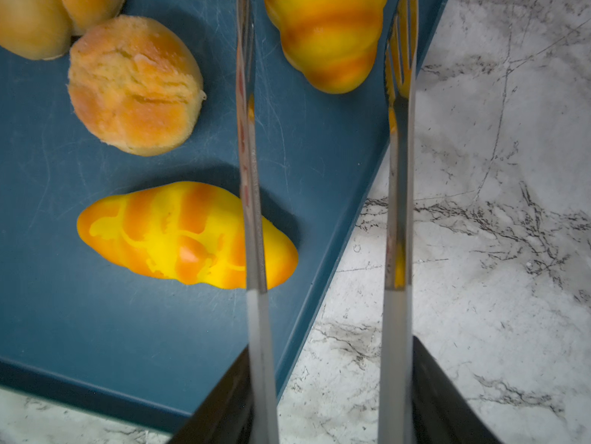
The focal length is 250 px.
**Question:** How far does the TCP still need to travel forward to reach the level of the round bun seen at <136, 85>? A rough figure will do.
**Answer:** 8 cm.

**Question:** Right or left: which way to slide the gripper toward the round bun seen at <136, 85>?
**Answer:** Left.

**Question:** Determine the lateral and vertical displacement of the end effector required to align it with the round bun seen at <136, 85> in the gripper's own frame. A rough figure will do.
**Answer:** Left: 10 cm, up: 8 cm.

